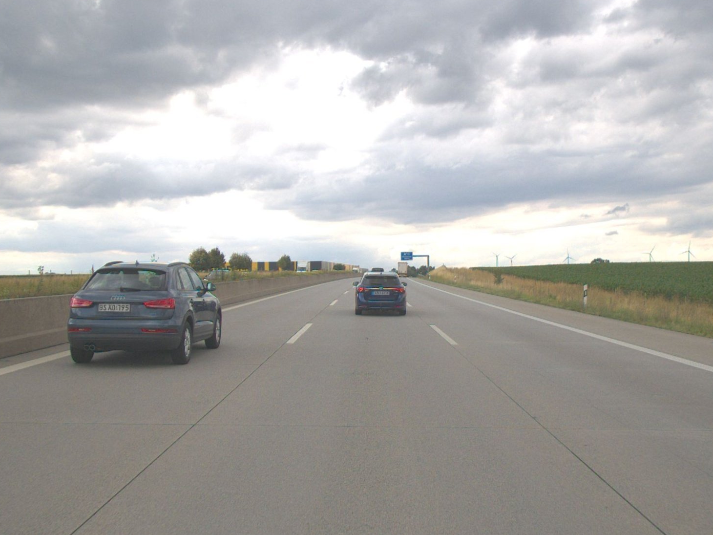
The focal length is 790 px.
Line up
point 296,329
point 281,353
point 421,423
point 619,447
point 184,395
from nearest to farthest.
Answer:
point 619,447, point 421,423, point 184,395, point 281,353, point 296,329

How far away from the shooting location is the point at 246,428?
767 centimetres

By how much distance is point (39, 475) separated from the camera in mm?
5882

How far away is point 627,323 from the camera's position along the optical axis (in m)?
23.7

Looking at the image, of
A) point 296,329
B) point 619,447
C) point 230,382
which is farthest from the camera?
point 296,329

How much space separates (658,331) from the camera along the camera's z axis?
2035cm

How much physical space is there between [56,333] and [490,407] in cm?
533

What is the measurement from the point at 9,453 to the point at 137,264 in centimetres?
439

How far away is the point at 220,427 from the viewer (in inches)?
304

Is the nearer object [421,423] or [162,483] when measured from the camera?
[162,483]

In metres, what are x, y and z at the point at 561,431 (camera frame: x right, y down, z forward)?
(1.99, 1.52, 7.59)

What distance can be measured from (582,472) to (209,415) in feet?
13.2

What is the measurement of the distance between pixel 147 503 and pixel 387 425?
3133mm

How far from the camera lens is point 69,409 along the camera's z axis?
8.63 metres

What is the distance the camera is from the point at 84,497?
5.33 meters

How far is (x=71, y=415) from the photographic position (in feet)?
27.3

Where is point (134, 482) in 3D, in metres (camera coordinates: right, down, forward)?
(-1.58, 1.46, 5.67)

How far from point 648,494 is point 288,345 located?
11.2 meters

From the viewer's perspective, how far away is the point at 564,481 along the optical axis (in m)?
5.73

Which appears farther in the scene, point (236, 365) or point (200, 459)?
point (236, 365)

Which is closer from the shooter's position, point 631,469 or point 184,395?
point 631,469

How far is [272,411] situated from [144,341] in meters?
2.41

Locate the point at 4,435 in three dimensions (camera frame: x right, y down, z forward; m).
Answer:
(-3.19, 1.45, 7.27)
